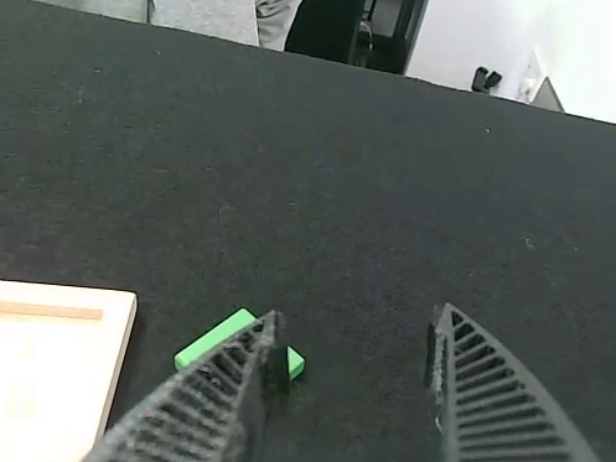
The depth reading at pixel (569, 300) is 0.253 m.
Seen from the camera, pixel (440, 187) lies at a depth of 0.296 m.
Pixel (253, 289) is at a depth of 0.234 m.
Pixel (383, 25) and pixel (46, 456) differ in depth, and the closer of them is pixel (46, 456).
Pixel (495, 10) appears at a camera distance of 0.965 m.
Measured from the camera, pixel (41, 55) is 0.330 m away.
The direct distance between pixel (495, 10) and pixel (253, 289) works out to 0.904 m.
